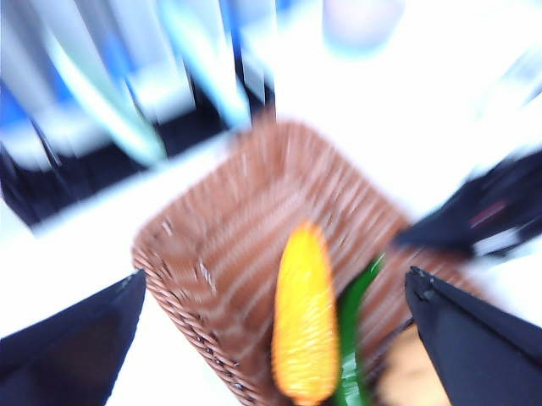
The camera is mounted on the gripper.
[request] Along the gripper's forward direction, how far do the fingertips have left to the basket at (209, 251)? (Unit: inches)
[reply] 9.7 inches.
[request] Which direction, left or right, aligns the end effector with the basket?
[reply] Left.
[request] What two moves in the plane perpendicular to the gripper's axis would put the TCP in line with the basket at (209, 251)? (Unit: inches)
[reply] Left 2.8 inches, down 4.6 inches.
